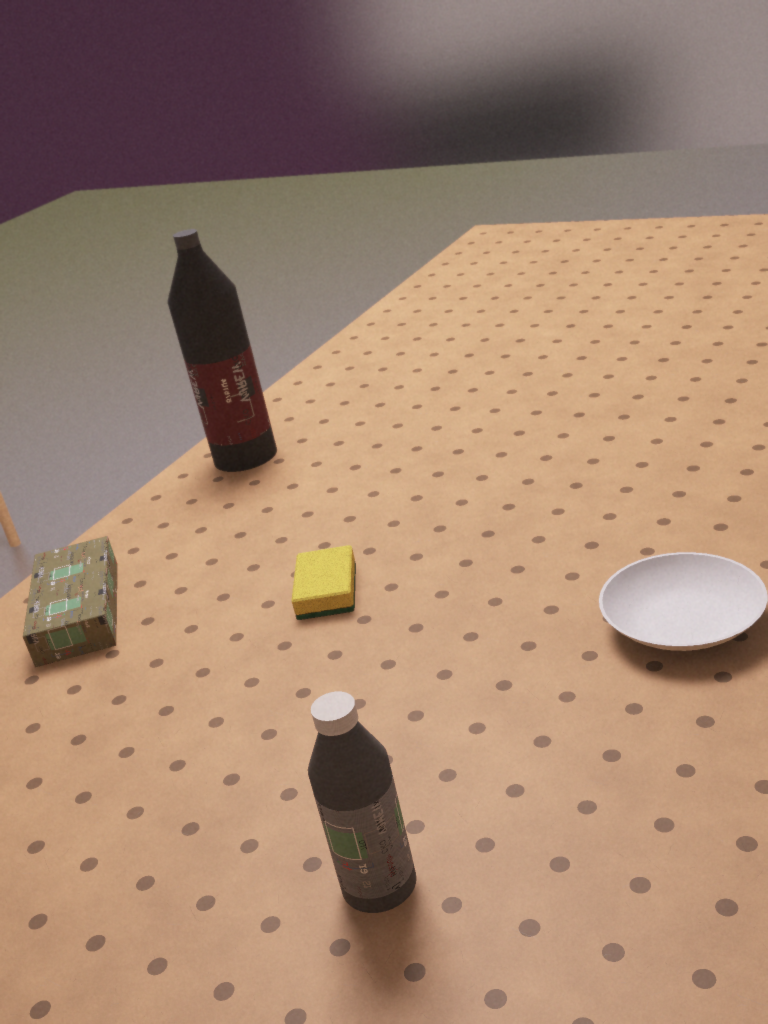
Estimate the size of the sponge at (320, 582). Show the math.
Actual size ≈ 6.5 cm
Edge pixels: (293, 587), (355, 577)
Apparent size = √((355 - 293)² + (587 - 577)²) = 63 px
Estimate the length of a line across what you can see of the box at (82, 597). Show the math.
Actual size ≈ 9.8 cm
Edge pixels: (26, 613), (116, 589)
Apparent size = √((116 - 26)² + (613 - 589)²) = 93 px
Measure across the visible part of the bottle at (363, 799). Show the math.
Actual size ≈ 5.6 cm
Edge pixels: (318, 811), (396, 792)
Apparent size = √((396 - 318)² + (811 - 792)²) = 80 px
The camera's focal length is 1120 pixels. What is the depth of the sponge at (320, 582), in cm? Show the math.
Distance from the camera = focal length · actual size / apparent size = 1120 · 6.5 / 63 = 115.6 cm
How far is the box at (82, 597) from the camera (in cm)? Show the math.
Distance from the camera = focal length · actual size / apparent size = 1120 · 9.8 / 93 = 118.0 cm
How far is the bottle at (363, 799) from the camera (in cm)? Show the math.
Distance from the camera = focal length · actual size / apparent size = 1120 · 5.6 / 80 = 78.4 cm
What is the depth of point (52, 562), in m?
1.275
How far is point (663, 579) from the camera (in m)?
1.076
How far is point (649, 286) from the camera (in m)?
1.811
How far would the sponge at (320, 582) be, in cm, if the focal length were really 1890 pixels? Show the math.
Distance from the camera = focal length · actual size / apparent size = 1890 · 6.5 / 63 = 195.0 cm
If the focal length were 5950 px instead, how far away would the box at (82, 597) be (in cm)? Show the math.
Distance from the camera = focal length · actual size / apparent size = 5950 · 9.8 / 93 = 627.0 cm
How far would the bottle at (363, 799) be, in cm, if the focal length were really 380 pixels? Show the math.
Distance from the camera = focal length · actual size / apparent size = 380 · 5.6 / 80 = 26.6 cm
